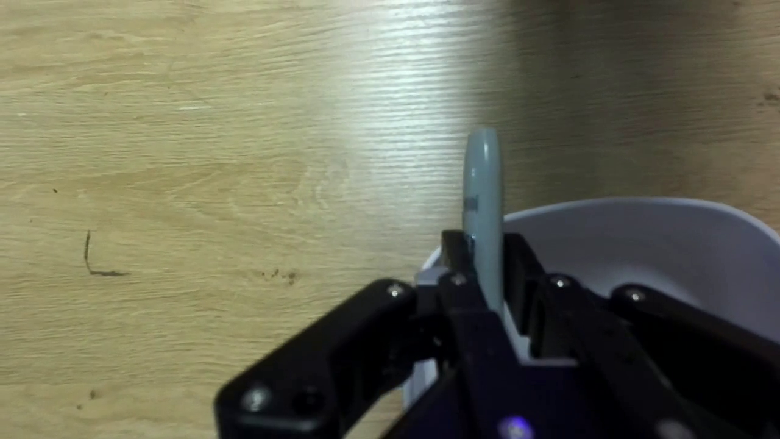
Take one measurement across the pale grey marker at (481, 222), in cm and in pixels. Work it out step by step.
Actual size ≈ 1.5 cm
Edge pixels: (462, 223), (502, 222)
Size in the image = √((502 − 462)² + (223 − 222)²) = 40 px
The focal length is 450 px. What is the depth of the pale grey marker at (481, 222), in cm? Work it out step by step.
Distance = focal length × actual size ÷ size in the image = 450 × 1.5 ÷ 40 = 16.9 cm
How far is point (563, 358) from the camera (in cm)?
10.6
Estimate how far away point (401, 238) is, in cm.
26.8
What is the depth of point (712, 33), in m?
0.273
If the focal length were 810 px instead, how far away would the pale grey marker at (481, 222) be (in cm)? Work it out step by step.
Distance = focal length × actual size ÷ size in the image = 810 × 1.5 ÷ 40 = 30.4 cm
